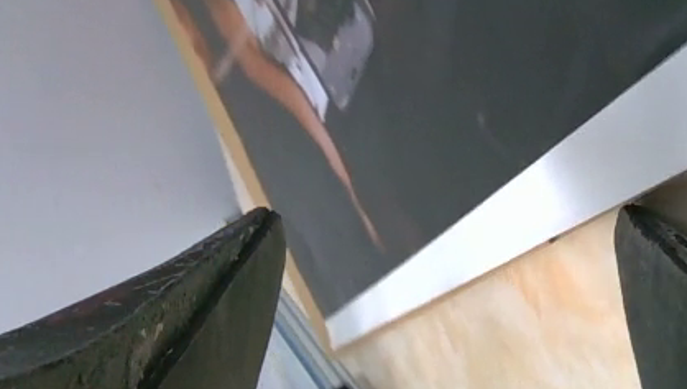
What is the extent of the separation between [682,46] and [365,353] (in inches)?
12.04

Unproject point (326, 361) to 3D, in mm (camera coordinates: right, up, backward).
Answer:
(-8, -111, -497)

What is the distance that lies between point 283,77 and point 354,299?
0.119 metres

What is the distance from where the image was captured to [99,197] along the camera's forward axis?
1.912 ft

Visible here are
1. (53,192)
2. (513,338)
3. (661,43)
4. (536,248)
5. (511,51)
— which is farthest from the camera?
(53,192)

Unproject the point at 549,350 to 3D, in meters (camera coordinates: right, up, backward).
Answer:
(0.059, -0.044, -0.200)

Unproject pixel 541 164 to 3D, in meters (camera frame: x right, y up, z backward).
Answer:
(0.047, 0.007, -0.164)

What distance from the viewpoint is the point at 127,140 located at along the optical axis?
57.1cm

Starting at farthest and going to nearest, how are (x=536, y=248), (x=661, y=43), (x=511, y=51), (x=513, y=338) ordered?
1. (x=513, y=338)
2. (x=536, y=248)
3. (x=511, y=51)
4. (x=661, y=43)

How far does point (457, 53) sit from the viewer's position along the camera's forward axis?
0.588 feet

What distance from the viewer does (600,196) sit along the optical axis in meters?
0.148

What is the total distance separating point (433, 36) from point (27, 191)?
0.446 meters

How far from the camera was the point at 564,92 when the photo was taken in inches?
5.70

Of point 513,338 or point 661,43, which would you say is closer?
point 661,43

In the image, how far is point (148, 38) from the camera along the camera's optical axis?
542mm

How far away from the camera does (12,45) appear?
50.7 centimetres

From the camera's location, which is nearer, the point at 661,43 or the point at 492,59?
the point at 661,43

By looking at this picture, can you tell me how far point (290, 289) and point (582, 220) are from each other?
0.368 meters

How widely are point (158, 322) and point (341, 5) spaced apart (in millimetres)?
161

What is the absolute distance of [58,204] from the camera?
0.571 m

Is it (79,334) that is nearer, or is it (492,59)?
(79,334)

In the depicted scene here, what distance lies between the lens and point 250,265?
130 mm

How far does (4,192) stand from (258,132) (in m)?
0.235
